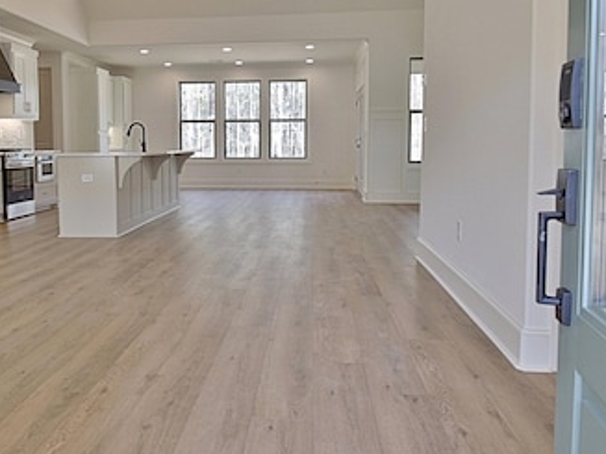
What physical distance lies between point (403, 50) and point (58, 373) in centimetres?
730

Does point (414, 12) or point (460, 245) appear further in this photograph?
point (414, 12)

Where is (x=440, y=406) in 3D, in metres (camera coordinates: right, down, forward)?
(0.50, 0.66, 2.17)

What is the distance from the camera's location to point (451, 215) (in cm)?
374

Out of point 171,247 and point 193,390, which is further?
point 171,247

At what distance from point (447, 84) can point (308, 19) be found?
16.8ft

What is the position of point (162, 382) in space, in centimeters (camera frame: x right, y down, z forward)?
(-59, 64, 228)

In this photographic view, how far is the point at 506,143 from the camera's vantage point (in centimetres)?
265

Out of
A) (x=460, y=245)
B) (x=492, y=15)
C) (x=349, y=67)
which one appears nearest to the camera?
(x=492, y=15)

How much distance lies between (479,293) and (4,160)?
5.92 m

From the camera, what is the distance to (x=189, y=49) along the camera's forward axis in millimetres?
8876

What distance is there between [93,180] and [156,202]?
149 cm

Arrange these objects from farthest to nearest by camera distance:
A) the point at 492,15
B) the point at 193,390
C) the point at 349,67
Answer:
the point at 349,67 → the point at 492,15 → the point at 193,390

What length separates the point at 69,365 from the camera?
2.40m

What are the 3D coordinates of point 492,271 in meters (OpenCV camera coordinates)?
(0.95, 0.21, 2.94)

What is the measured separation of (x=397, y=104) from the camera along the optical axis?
8.36 meters

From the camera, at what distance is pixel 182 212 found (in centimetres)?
765

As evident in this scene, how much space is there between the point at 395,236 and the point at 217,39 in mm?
4542

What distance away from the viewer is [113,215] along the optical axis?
5.49 meters

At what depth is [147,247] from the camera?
5069 millimetres

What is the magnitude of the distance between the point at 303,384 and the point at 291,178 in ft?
30.3

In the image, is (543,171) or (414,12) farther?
(414,12)

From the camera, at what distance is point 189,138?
1135 cm
